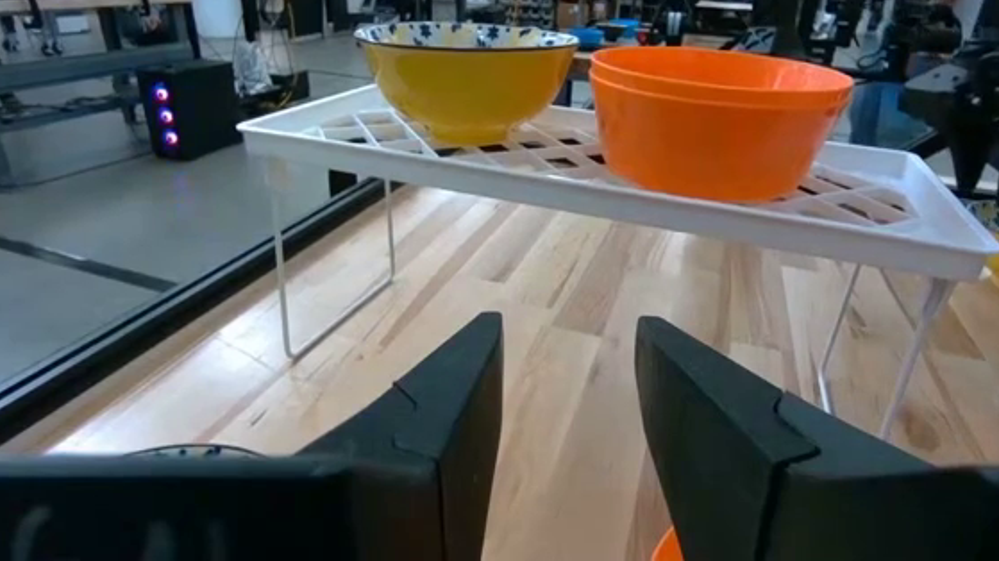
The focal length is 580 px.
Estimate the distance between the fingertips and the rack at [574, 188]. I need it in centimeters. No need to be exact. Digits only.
15
